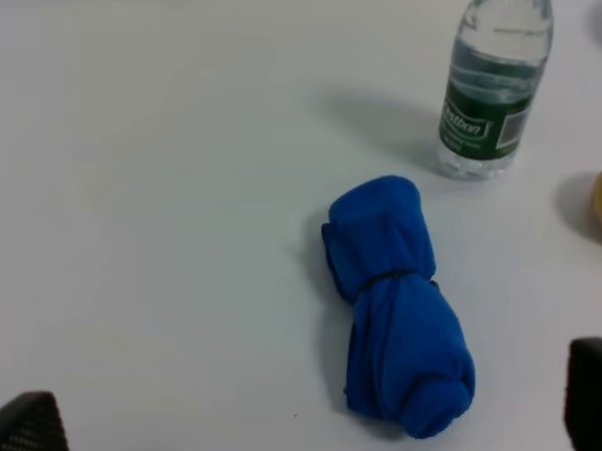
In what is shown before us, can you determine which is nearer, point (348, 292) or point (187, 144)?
point (348, 292)

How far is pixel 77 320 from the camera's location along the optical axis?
408 millimetres

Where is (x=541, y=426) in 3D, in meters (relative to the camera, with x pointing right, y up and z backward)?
(0.135, -0.113, -0.348)

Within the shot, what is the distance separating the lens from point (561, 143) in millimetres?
495

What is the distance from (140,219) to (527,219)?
0.934 feet

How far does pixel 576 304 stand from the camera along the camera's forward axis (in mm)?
398

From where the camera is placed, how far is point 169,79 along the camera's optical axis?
57.6 cm

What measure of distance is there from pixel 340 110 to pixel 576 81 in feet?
0.69

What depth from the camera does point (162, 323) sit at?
1.323ft

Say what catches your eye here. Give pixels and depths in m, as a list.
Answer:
- cloth [396,307]: 0.349 m

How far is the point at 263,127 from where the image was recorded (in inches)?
20.67

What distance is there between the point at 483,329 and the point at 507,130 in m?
0.14

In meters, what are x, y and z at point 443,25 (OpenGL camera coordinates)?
(0.141, 0.198, -0.611)

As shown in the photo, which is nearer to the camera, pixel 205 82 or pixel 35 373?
pixel 35 373

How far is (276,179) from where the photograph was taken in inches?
19.09

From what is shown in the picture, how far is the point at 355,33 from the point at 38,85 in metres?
0.30

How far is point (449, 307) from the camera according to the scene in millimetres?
362
